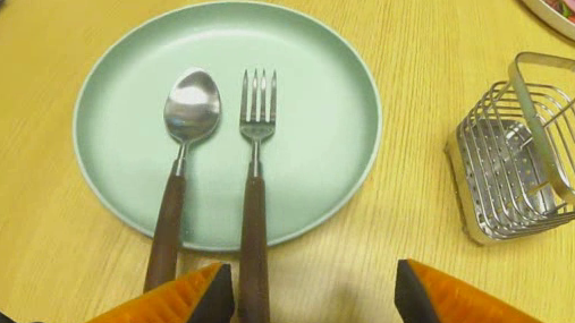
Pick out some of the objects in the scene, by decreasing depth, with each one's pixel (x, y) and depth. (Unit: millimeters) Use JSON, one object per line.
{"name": "light green plate", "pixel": [324, 143], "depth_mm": 247}
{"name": "spoon with wooden handle", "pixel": [193, 105], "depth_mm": 244}

